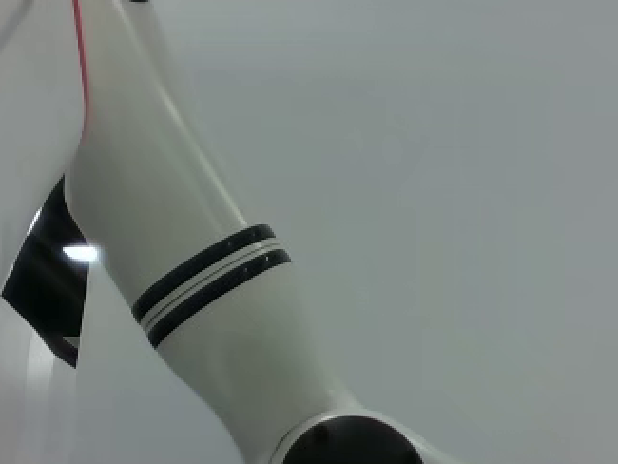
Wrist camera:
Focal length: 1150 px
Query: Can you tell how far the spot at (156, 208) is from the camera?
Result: 0.504 meters
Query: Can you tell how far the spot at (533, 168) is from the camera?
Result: 0.829 meters
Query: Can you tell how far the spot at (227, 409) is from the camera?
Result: 0.500 meters
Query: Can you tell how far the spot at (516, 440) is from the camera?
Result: 0.771 meters
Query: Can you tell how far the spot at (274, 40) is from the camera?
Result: 0.862 meters
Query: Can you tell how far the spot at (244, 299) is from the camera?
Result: 0.495 meters
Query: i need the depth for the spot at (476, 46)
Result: 0.859 meters
